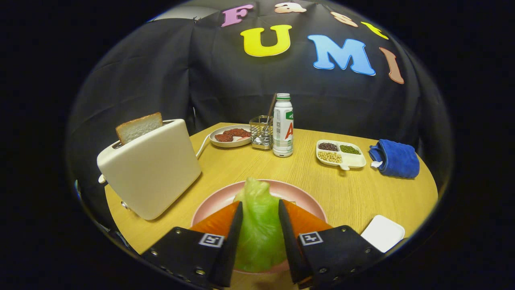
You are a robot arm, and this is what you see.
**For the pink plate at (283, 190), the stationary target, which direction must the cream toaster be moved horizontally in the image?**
Right

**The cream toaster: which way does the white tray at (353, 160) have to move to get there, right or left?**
Left

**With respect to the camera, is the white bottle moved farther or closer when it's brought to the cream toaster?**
Closer

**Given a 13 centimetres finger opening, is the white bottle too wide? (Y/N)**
N

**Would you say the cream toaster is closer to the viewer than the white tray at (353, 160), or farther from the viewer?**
Closer

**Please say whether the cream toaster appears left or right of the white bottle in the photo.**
Left

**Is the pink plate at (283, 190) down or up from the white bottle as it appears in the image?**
Down

